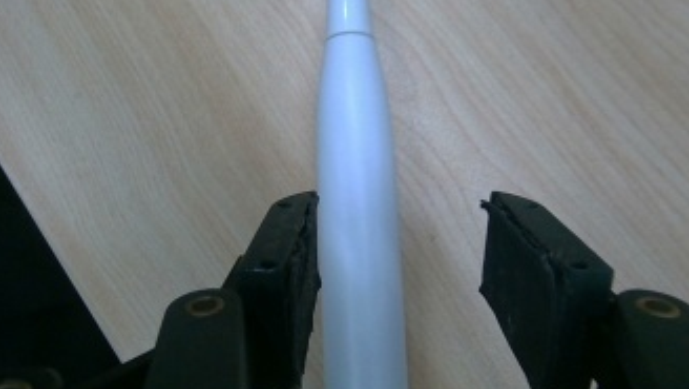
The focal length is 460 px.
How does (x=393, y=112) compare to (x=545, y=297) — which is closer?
(x=545, y=297)

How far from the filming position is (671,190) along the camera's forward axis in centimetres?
14.6

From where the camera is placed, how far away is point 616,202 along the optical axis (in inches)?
5.81

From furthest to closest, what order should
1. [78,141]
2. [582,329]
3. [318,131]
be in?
[78,141] → [318,131] → [582,329]

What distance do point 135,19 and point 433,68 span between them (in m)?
0.108

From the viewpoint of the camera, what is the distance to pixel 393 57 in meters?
0.158

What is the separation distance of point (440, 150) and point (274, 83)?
6.2 centimetres

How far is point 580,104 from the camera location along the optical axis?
151 mm

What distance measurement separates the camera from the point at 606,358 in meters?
0.066

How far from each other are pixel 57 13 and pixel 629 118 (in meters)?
0.204

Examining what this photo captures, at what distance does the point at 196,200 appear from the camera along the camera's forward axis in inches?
6.27

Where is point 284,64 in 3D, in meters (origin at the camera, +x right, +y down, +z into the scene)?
(-0.021, -0.045, 0.161)

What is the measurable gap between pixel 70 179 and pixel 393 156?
113mm

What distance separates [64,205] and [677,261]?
0.685 feet

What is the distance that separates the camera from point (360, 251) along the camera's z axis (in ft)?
0.430

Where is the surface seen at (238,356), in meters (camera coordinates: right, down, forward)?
(-0.014, 0.021, 0.059)

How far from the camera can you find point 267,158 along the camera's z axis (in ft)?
0.520

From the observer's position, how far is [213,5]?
0.164 meters

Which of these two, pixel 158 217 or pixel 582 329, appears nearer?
pixel 582 329

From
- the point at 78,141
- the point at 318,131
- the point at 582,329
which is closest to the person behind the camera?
the point at 582,329

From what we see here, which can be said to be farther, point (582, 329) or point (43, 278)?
point (43, 278)

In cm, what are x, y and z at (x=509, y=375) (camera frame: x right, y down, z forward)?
(5.4, 5.9, 14.6)

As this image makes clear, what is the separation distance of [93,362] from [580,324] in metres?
0.160
